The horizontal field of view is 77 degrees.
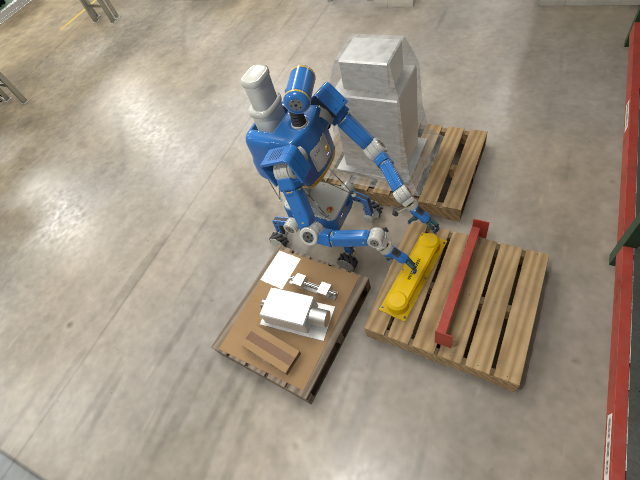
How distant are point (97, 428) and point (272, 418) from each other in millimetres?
1007

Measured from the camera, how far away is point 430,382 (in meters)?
1.994

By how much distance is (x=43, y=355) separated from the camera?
8.445 ft

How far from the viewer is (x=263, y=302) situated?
7.190ft

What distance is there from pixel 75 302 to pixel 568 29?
4.275 metres

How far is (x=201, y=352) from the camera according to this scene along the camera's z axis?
2350mm

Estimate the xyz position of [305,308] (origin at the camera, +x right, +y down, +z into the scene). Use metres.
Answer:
(-0.075, 0.354, 2.089)

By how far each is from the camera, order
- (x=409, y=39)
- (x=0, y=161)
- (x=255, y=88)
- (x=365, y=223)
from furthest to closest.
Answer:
(x=0, y=161), (x=409, y=39), (x=365, y=223), (x=255, y=88)

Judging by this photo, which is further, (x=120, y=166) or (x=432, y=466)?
(x=120, y=166)

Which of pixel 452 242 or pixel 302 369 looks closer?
pixel 302 369

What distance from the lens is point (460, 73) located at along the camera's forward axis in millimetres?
3240

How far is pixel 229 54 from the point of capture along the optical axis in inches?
164.57

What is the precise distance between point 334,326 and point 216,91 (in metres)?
2.751

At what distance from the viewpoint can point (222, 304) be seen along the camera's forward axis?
250.2 centimetres

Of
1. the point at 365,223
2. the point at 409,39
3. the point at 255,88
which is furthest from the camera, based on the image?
the point at 409,39

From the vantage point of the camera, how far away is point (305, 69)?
1729mm

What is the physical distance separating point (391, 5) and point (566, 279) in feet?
10.517

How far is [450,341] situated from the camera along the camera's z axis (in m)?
1.873

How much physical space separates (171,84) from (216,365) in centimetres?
305.5

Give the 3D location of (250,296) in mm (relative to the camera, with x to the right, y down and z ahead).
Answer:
(-404, 328, 2346)

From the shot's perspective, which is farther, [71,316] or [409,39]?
[409,39]

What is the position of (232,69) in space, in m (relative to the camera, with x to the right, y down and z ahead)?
(-0.867, -1.690, 4.005)

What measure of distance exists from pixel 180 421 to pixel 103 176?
90.84 inches
